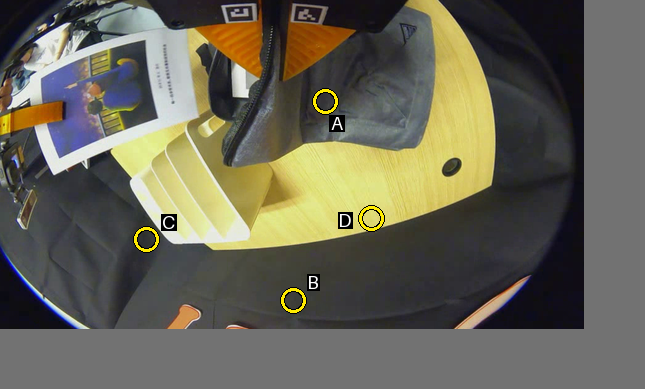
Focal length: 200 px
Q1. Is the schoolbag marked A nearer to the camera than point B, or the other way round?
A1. The schoolbag marked A

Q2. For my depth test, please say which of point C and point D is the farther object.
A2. Point C

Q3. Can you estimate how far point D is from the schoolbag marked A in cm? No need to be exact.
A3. 39 cm

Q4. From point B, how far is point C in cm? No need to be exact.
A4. 97 cm

